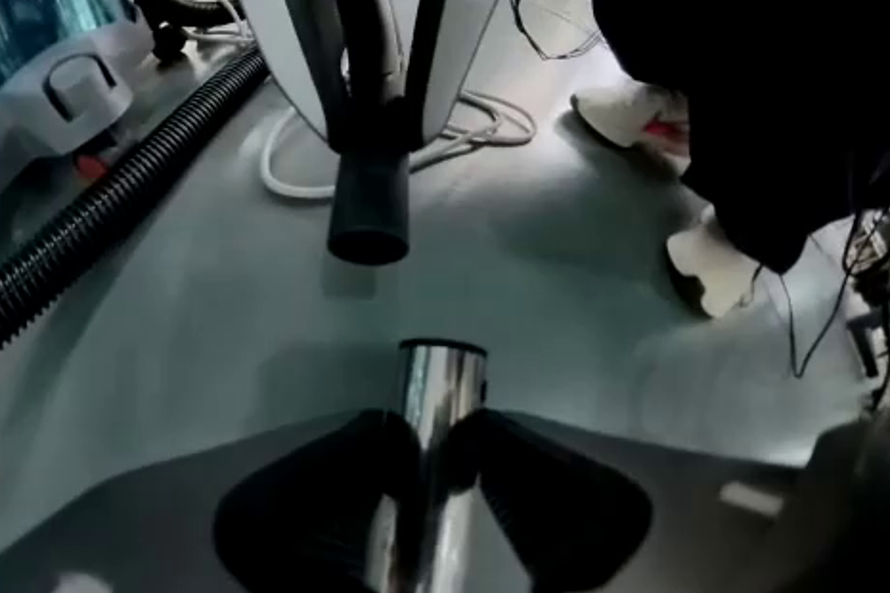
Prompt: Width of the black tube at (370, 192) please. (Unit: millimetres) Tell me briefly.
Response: About 28 millimetres, judging by the image.

